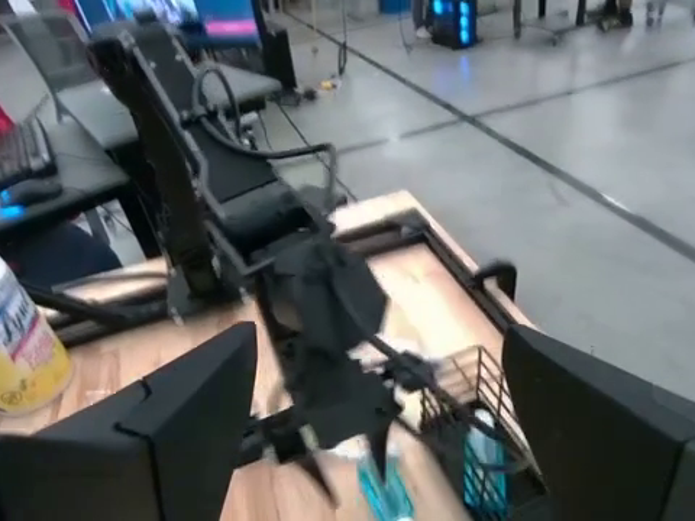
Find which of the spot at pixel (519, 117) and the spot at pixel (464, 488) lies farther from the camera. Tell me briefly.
Looks like the spot at pixel (519, 117).
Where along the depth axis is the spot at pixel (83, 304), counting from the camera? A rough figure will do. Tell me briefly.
2 ft, roughly.
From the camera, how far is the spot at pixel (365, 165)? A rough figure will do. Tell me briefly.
About 10 ft from the camera.
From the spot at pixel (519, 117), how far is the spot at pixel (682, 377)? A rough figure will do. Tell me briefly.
Roughly 7 ft.
